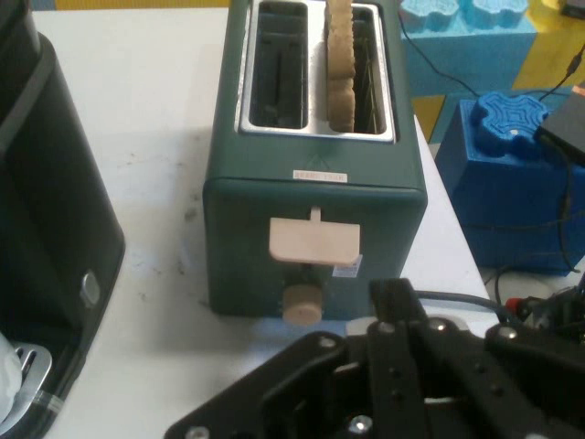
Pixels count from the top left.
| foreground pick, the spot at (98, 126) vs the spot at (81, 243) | The spot at (81, 243) |
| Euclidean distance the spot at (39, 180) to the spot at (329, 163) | 0.160 metres |
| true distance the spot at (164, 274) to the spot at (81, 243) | 0.088 metres |
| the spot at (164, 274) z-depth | 0.440 metres |
